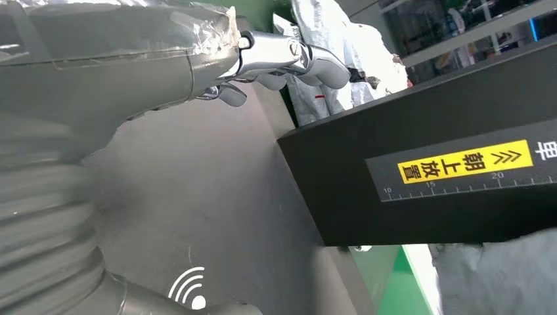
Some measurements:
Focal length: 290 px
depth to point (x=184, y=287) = 8.1 in
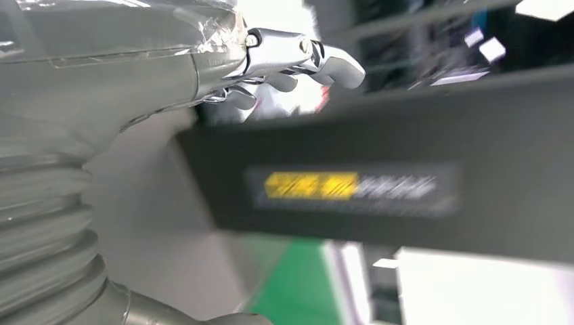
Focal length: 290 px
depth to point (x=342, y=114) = 9.7 in
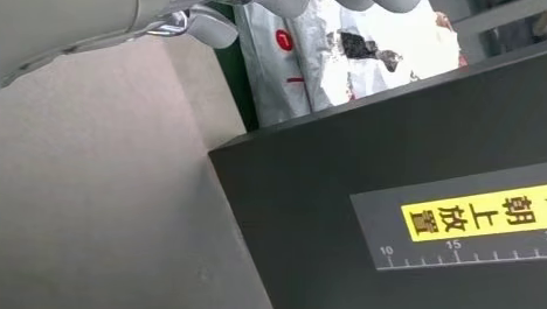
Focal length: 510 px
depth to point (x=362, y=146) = 10.5 in
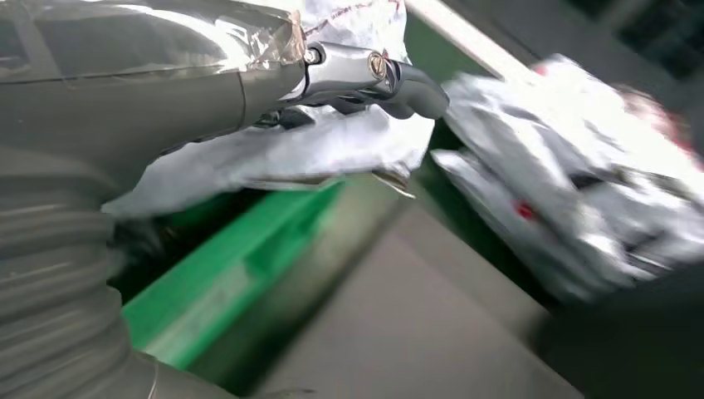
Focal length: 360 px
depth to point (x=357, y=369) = 9.6 in
